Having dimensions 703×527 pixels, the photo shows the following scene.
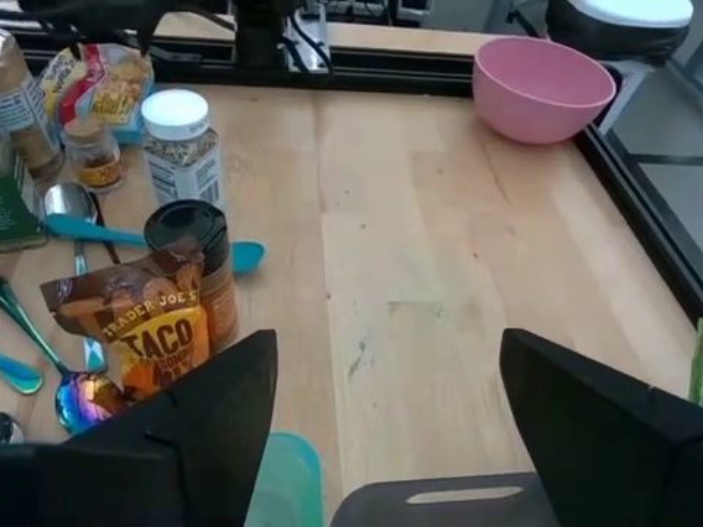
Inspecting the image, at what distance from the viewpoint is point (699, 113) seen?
2.42 meters

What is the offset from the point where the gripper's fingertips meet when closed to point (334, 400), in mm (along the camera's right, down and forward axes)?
(-20, 72, 206)

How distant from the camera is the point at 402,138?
519mm

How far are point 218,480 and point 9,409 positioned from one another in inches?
11.48

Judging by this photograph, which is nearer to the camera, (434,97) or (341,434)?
(341,434)

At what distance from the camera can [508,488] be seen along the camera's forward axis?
22.3 cm

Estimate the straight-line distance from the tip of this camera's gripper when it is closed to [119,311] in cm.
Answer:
16.7

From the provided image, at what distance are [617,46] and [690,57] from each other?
1.49 m

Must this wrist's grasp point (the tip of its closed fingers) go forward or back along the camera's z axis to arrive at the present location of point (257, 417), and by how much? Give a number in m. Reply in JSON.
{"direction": "back", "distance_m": 0.021}

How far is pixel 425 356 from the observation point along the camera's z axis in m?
0.34

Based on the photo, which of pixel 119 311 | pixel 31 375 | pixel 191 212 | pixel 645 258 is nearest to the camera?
pixel 119 311

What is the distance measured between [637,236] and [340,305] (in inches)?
11.84

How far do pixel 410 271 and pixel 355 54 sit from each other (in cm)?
33.2

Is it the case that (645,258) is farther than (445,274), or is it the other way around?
(645,258)

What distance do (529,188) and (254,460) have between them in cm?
46.3

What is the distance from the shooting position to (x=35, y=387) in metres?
0.29

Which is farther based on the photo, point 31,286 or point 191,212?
point 31,286

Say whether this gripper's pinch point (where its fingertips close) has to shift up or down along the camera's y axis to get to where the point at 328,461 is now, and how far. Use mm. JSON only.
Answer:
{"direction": "down", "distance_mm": 102}

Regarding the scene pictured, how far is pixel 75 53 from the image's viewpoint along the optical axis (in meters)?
0.47

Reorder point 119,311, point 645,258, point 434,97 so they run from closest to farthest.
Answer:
point 119,311
point 645,258
point 434,97

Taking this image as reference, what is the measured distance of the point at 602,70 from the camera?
0.51 meters

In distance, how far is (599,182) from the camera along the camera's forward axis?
0.51 m

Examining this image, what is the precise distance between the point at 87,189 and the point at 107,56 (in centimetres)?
16.4

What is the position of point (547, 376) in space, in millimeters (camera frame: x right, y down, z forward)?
(36, 21, 87)

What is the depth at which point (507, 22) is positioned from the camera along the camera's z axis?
260.3 centimetres

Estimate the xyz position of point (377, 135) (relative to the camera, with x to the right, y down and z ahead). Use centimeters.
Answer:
(2.8, -13.9, 51.8)

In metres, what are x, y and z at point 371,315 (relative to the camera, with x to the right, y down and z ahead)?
(0.015, 0.040, 0.363)
